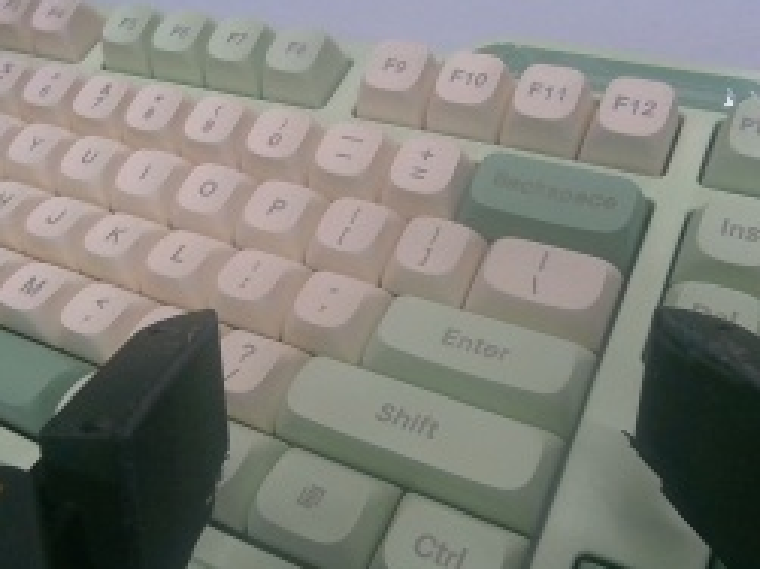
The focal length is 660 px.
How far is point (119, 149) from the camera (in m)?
0.165
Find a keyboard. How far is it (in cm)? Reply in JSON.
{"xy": [434, 216], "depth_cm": 14.2}
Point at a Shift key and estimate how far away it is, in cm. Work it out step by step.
Location: (446, 449)
Opposite edges: (291, 389), (549, 487)
Size in the image = sqrt((549 - 291)^2 + (487 - 389)^2) = 276 px
Physical size ≈ 4.8 cm
Depth = focal length * physical size / size in the image = 660 * 4.8 / 276 = 11.5 cm
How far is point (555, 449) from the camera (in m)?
0.113
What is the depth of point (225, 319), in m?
0.138
